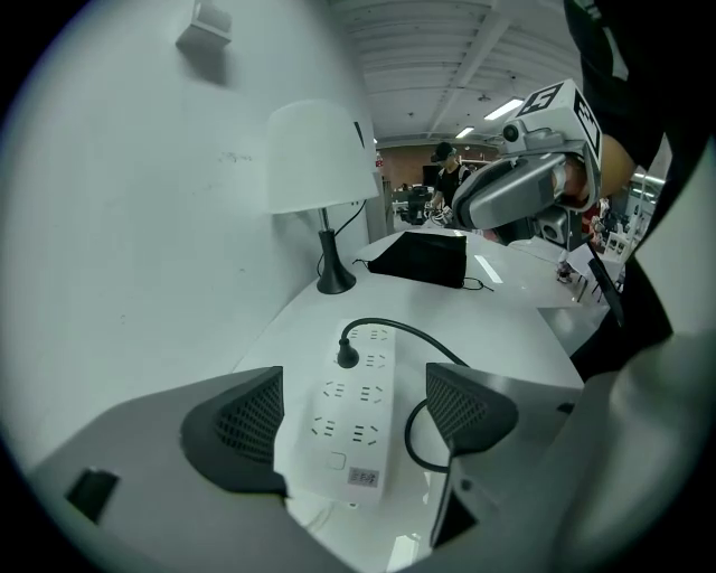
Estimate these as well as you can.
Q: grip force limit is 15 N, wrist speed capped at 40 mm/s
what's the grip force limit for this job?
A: 15 N
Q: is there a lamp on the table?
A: Yes, there's a table lamp standing by the wall.
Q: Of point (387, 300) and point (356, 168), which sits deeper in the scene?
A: point (387, 300)
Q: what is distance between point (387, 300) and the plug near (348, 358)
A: 6.7 inches
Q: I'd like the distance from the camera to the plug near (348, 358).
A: 7.7 inches
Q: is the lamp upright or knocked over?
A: The lamp is upright.
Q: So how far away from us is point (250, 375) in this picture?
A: 2.5 inches
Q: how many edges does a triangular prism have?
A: A triangular prism has nine edges.
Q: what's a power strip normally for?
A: powering several devices from one outlet
